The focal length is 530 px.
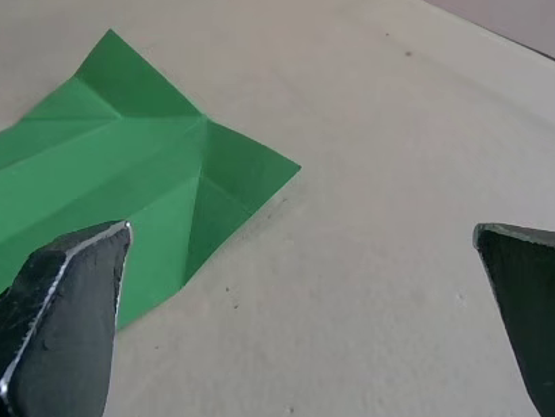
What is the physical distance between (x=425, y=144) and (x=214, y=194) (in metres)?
0.103

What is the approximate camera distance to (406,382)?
0.175 m

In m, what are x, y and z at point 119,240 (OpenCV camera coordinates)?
(-0.029, 0.006, 0.099)

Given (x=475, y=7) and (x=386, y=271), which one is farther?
(x=475, y=7)

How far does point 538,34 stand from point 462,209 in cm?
15.3

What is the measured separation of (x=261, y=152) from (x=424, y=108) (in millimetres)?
89

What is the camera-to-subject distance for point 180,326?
190 millimetres

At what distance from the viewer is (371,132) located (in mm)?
256

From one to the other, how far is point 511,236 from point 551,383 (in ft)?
0.081

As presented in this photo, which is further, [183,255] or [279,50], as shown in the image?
[279,50]

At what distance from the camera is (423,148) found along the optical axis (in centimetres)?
24.9

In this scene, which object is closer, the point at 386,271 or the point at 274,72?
the point at 386,271

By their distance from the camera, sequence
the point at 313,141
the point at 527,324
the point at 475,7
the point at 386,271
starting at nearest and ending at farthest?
the point at 527,324
the point at 386,271
the point at 313,141
the point at 475,7

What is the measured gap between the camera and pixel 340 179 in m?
0.236

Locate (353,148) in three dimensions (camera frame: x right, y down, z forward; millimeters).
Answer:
(36, -29, 249)

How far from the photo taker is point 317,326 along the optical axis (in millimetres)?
189

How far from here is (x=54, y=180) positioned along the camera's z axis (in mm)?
232

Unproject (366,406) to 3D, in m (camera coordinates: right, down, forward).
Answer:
(0.028, 0.062, 0.170)

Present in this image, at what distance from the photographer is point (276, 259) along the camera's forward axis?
20.7 cm

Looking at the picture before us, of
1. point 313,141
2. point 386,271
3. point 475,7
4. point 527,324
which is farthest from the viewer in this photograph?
point 475,7

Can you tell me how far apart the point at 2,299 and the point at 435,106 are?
23.9cm

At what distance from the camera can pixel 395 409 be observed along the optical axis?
0.169 meters

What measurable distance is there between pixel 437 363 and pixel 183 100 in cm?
16.4
